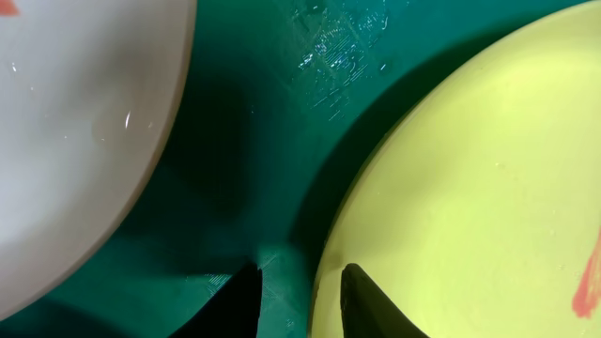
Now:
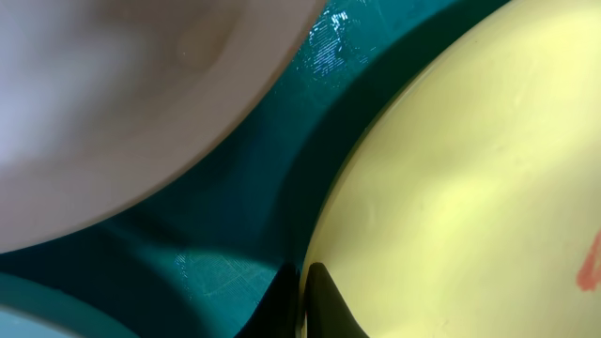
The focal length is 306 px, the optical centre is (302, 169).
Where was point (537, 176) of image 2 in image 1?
[474, 191]
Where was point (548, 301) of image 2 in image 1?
[526, 310]
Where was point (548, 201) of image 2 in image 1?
[494, 212]
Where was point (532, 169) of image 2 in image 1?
[467, 185]
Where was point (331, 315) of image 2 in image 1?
on the gripper
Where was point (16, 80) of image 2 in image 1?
out of view
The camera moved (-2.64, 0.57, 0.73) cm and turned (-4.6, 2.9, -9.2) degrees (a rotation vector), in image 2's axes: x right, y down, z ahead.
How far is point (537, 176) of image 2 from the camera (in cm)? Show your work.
Same point in image 1: (474, 191)
Lens distortion: small
Without the rotation = (474, 191) rotated by (4.6, -2.9, 9.2) degrees = (450, 191)
Shift in x = 450 − 537 = -87 px
Pixels from centre = 450 − 302 = 148 px
Depth = (focal length × move right − pixels from centre × move ahead) / shift = (306 × (-2.64) − 148 × 0.73) / (-87) = (-807.84 − 108.04) / (-87) = -915.88 / (-87) = 10.5 cm
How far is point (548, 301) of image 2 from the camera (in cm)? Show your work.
Same point in image 1: (526, 310)
Lens distortion: small
Without the rotation = (526, 310) rotated by (4.6, -2.9, 9.2) degrees = (474, 307)
Shift in x = 474 − 548 = -74 px
Pixels from centre = 474 − 302 = 172 px
Depth = (focal length × move right − pixels from centre × move ahead) / shift = (306 × (-2.64) − 172 × 0.73) / (-74) = (-807.84 − 125.56) / (-74) = -933.4 / (-74) = 12.6 cm
